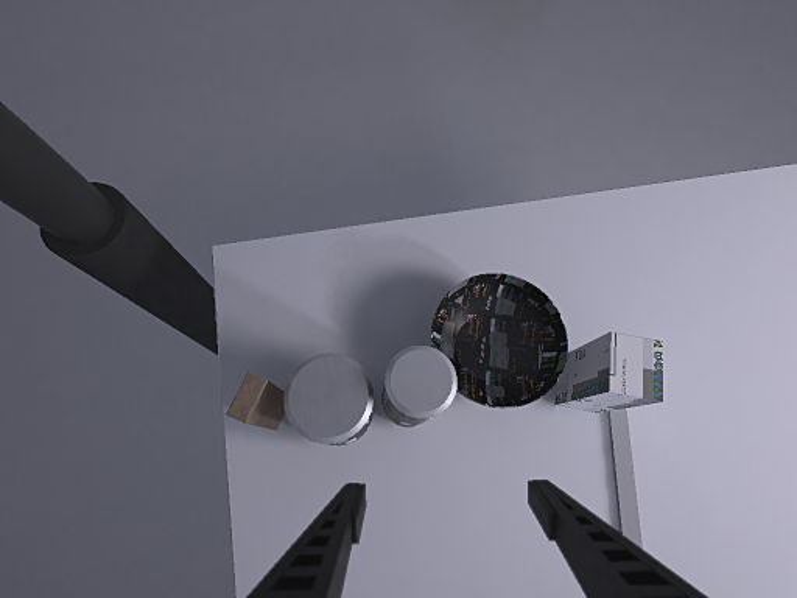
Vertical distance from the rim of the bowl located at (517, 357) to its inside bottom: 44 mm
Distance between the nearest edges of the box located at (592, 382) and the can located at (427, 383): 121 mm
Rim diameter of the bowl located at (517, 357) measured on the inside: 127 mm
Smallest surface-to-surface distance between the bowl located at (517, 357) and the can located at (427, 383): 7 mm
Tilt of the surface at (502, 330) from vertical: 90°
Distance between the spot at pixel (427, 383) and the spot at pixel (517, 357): 173 mm
